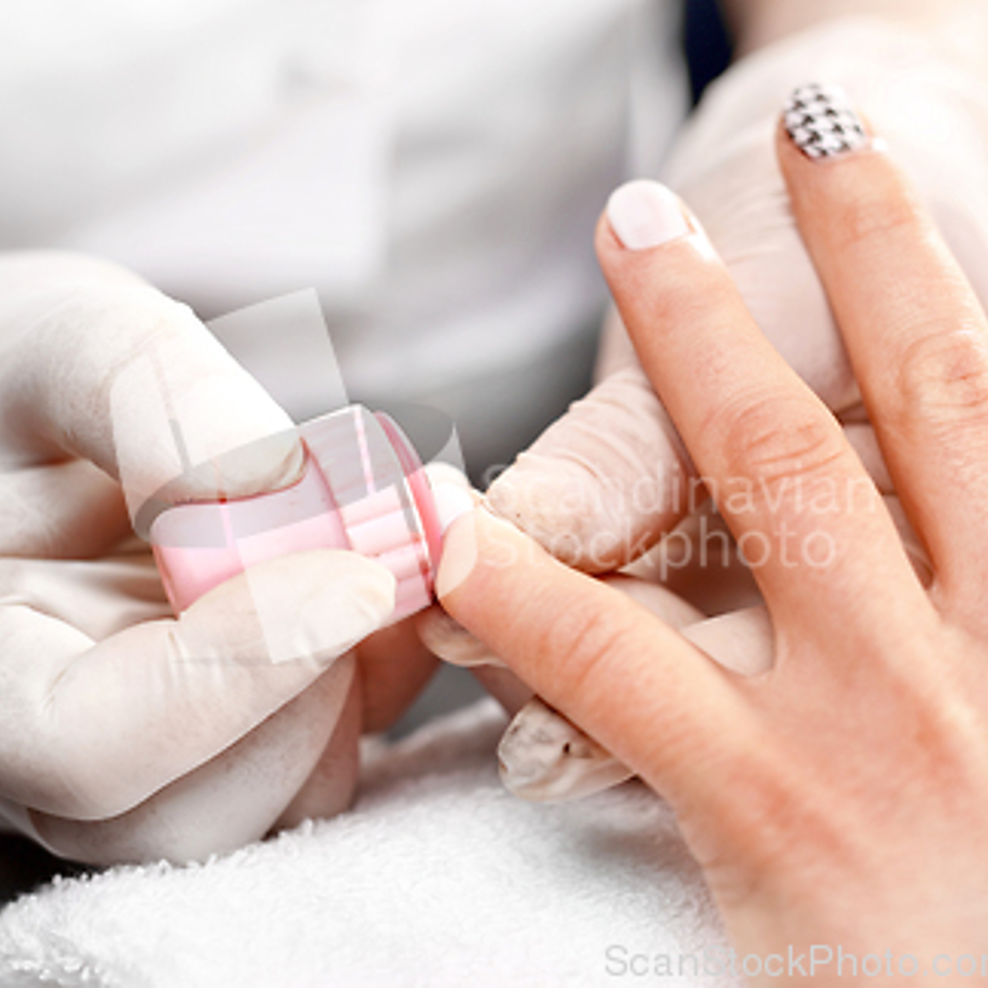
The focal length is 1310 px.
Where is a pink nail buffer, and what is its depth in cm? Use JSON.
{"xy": [319, 515], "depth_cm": 17.5}
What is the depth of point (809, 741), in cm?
18.7
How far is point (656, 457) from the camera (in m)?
0.212
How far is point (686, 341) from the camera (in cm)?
21.2
